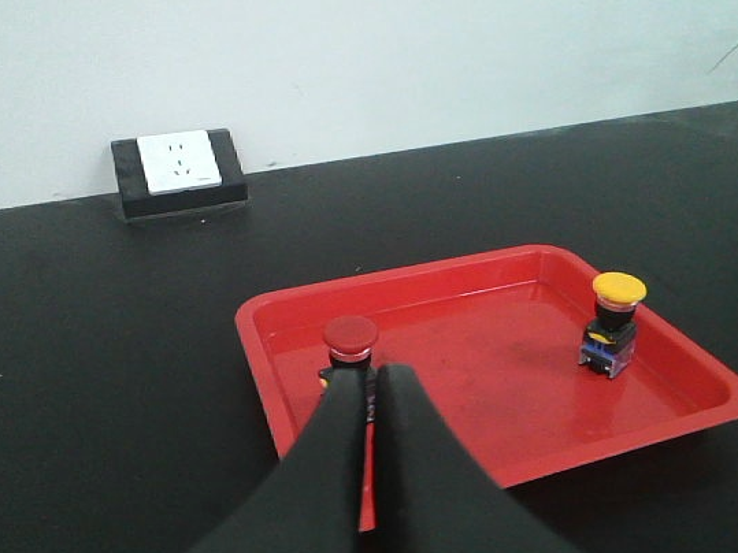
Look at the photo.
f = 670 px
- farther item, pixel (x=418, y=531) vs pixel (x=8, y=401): Pixel (x=8, y=401)
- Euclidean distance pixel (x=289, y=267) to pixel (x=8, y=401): 28.1 cm
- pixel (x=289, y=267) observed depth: 70.1 cm
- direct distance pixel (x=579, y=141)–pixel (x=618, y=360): 59.1 cm
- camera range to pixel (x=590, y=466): 46.3 cm
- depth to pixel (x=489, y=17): 95.8 cm
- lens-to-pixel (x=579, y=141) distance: 103.5 cm
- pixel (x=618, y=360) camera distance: 52.8 cm
